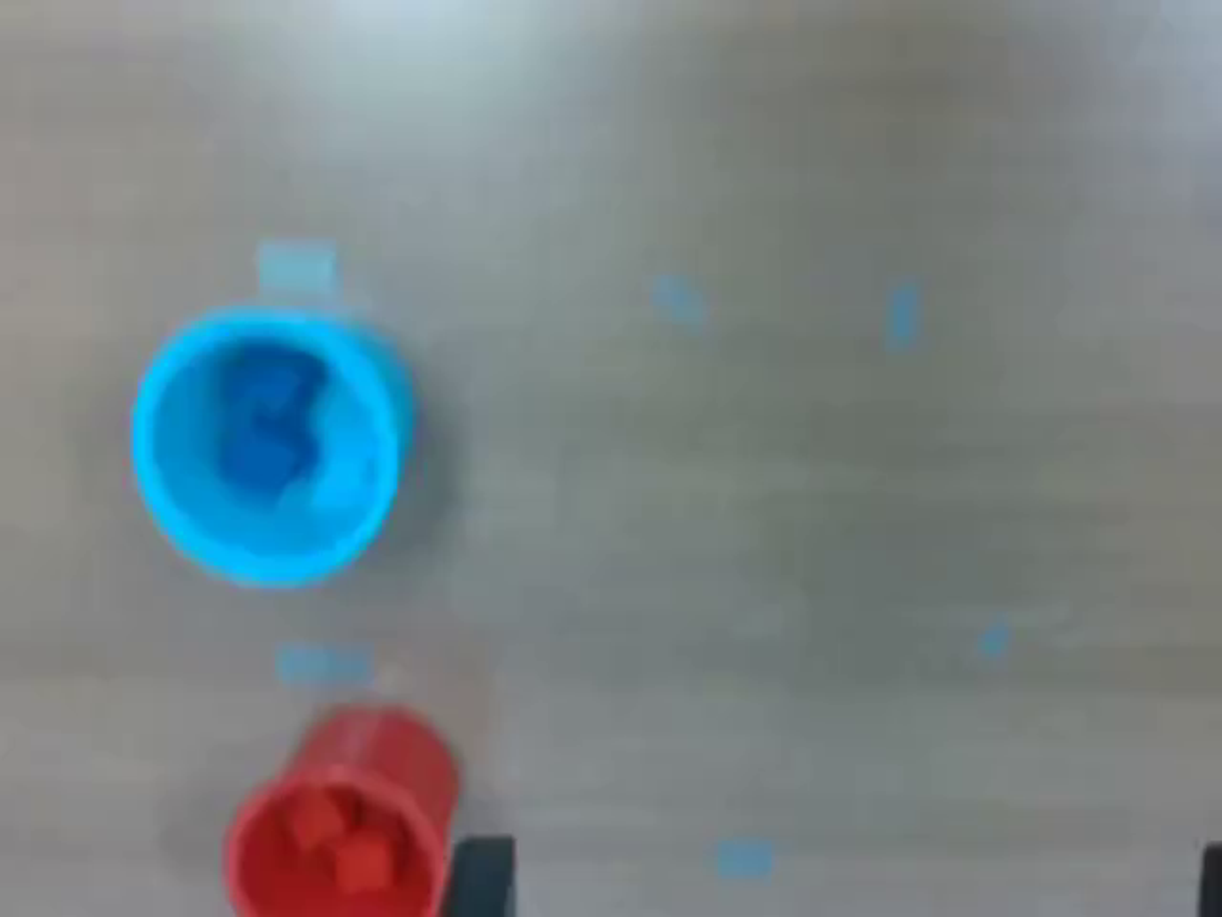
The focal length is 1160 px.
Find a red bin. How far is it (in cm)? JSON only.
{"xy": [346, 835], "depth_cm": 55.1}
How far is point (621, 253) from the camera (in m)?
0.48
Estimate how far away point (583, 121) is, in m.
0.47
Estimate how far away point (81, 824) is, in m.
0.57
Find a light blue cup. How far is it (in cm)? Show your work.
Location: (287, 543)
Edge pixels: (133, 413), (398, 479)
Span in pixels = √((398 − 133)² + (479 − 413)²) = 273 px
Actual span ≈ 9.9 cm
Depth = focal length × actual span ÷ span in pixels = 1160 × 9.9 ÷ 273 = 42.1 cm
